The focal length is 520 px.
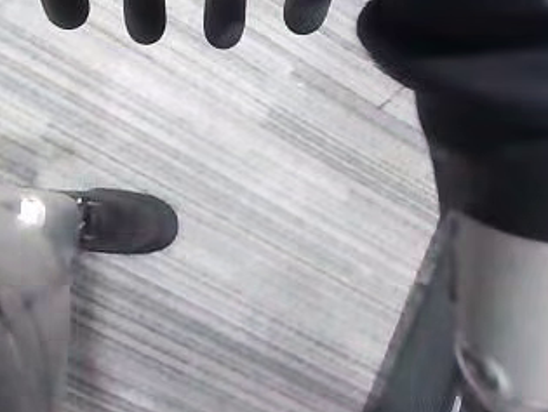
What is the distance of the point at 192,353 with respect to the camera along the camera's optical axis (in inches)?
22.07

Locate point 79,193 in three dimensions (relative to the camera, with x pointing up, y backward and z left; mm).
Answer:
(12, -514, 196)

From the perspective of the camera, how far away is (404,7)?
66mm

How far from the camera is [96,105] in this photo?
1.727ft

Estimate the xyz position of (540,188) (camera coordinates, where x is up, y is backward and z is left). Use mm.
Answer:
(3, -72, -33)

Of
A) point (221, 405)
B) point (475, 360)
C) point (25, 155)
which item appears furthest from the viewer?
point (221, 405)

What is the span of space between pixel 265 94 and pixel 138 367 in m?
0.322

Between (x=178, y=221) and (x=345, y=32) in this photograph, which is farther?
(x=345, y=32)

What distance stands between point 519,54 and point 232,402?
0.565 meters

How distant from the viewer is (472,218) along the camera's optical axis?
0.082 metres

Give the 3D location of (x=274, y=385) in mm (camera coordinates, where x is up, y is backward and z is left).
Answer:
(-191, -593, 2)

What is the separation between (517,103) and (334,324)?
0.574 metres

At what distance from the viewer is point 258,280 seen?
587 millimetres

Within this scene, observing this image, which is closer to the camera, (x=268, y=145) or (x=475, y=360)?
(x=475, y=360)

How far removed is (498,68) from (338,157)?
1.849 ft

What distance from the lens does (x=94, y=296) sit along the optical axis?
52.5 centimetres

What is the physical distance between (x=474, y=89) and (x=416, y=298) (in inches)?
24.37

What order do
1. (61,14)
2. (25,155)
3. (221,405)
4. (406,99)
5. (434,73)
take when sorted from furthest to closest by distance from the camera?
(406,99) > (221,405) > (25,155) > (61,14) > (434,73)

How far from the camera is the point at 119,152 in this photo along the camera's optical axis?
1.753ft

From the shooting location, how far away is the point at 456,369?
577 mm

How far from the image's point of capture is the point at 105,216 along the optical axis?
1.695 ft

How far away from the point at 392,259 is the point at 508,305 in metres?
0.571

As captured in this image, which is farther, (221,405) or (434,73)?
(221,405)
